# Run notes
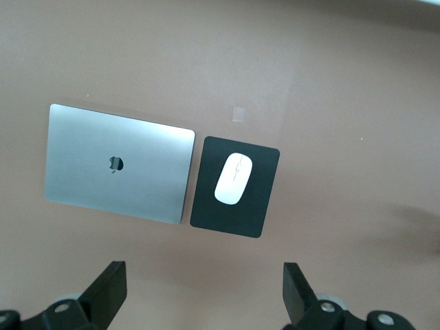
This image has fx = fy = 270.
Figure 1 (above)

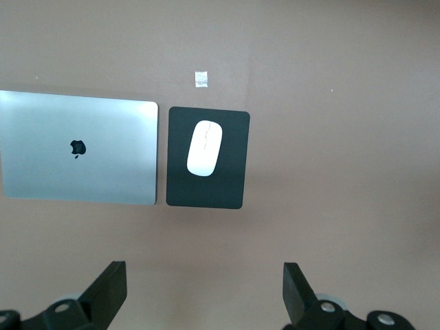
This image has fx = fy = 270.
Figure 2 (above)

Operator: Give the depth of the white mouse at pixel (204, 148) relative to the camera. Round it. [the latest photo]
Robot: Approximately 53 cm.
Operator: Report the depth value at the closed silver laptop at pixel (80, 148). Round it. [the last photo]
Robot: Maybe 53 cm.
